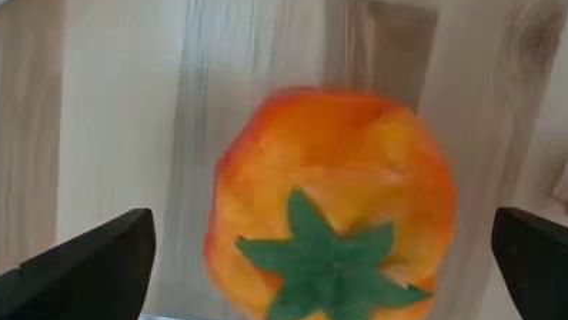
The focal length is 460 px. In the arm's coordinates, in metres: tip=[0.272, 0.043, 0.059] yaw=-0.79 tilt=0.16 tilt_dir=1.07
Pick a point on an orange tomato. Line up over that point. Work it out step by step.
Orange tomato: at (336, 145)
Spot straight below the gripper: (323, 226)
Offset right in the image ≈ 0.003 m
Offset up in the image ≈ 0.019 m
Image right, in the arm's axes = (cos(yaw), sin(yaw)) = (cos(-0.79), sin(-0.79)) = (0.704, -0.710)
Image up, in the arm's axes = (-sin(yaw), cos(yaw)) = (0.710, 0.704)
Move = offset right × image right + offset up × image up = 0.003 × (0.704, -0.710) + 0.019 × (0.710, 0.704) = (0.016, 0.011) m
Target = tip + move = (0.272, 0.043) + (0.016, 0.011) = (0.288, 0.054) m
Length of the move = √(0.016² + 0.011²) = 0.019 m
Lined up before the move (within 0.02 m)? 0.019 < 0.02, so yes
